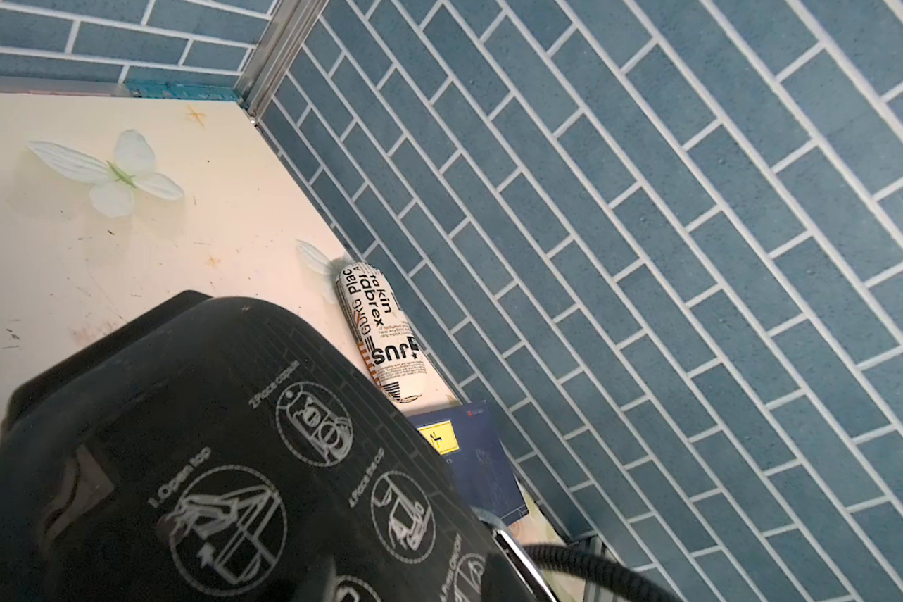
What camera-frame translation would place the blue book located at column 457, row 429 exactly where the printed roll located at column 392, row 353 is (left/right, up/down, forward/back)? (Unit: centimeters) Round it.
left by 7, up by 8 and back by 4
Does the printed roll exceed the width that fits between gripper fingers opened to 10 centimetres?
nope
